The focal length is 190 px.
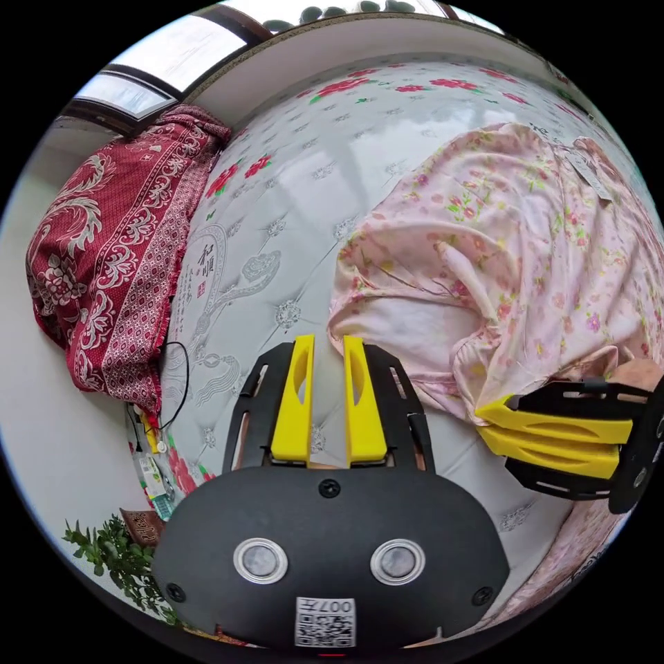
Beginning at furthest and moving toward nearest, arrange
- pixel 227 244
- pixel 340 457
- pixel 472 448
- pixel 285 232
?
pixel 227 244 → pixel 285 232 → pixel 340 457 → pixel 472 448

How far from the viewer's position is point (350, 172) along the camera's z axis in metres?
0.198

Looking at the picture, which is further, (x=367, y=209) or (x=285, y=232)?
(x=285, y=232)

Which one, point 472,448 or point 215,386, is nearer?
point 472,448

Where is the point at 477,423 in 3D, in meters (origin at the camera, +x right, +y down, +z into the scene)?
(0.096, 0.057, 0.101)

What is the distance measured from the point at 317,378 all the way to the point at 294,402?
0.285 ft

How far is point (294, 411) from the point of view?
0.244ft

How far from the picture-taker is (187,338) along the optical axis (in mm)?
280

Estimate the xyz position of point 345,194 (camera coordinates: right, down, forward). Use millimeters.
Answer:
(13, -170, 194)

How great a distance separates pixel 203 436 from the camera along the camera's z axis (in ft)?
0.750

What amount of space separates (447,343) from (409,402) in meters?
0.077

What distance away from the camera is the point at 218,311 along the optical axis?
0.247 meters

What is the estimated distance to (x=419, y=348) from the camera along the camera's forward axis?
0.455 ft

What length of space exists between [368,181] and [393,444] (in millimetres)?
257

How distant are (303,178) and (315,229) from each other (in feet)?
0.401

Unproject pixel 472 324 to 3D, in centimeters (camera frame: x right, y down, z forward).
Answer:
(10.3, -1.0, 12.4)

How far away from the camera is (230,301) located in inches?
9.42

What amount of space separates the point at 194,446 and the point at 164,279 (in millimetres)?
371

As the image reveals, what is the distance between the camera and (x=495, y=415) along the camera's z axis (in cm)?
9.0

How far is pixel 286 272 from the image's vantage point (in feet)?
0.677

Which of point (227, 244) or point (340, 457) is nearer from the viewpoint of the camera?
point (340, 457)

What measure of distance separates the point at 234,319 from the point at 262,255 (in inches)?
3.57

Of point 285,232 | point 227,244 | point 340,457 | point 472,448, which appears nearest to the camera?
point 472,448
